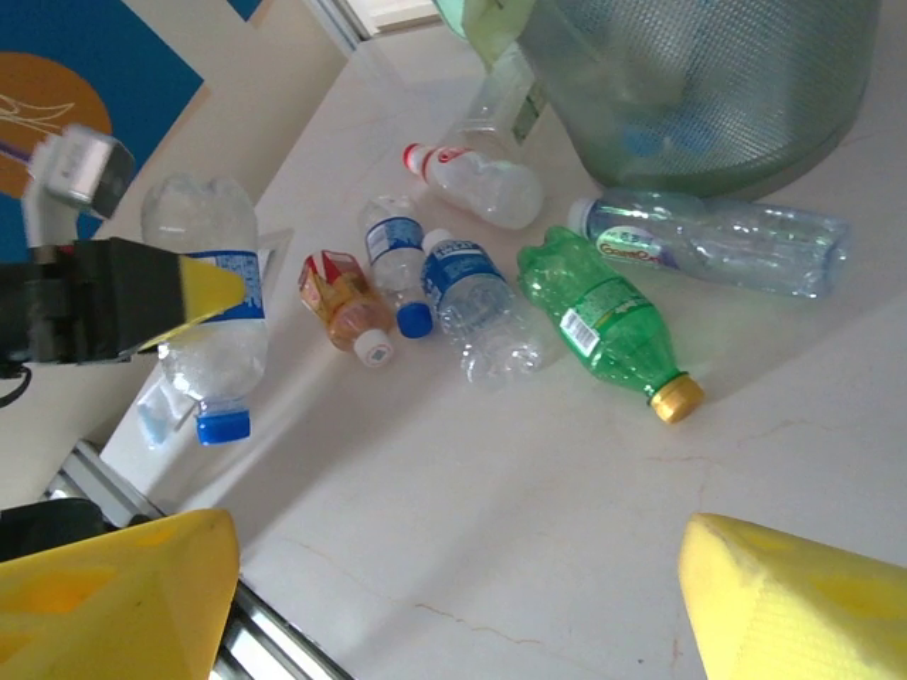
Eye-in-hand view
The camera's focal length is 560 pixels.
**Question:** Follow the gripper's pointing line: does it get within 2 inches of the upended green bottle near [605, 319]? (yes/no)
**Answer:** No.

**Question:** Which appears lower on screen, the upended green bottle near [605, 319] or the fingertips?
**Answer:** The fingertips.

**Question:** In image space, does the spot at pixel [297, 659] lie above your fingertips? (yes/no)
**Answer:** No.

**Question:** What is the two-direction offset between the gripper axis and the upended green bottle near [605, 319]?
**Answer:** Right: 3.7 inches; down: 3.0 inches.

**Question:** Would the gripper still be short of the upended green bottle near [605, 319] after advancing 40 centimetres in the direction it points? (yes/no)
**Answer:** No.

